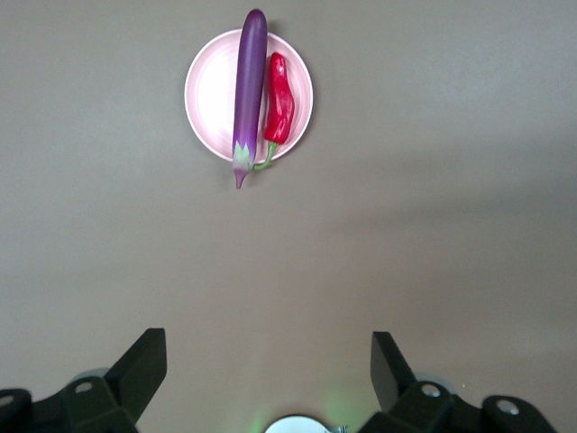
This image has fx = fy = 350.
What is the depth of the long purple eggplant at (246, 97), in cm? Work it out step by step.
Actual size ≈ 3.7 cm
Opposite edges: (235, 97), (260, 99)
Size in pixels = √((260 − 235)² + (99 − 97)²) = 25 px
Distance from the camera = focal length × actual size ÷ size in pixels = 350 × 3.7 ÷ 25 = 51.8 cm
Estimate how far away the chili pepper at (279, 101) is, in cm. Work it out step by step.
Actual size ≈ 14.5 cm
Opposite edges: (270, 161), (285, 63)
Size in pixels = √((285 − 270)² + (161 − 63)²) = 99 px
Distance from the camera = focal length × actual size ÷ size in pixels = 350 × 14.5 ÷ 99 = 51.3 cm
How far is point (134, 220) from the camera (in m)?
0.606
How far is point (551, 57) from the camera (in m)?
0.541
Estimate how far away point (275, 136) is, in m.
0.530
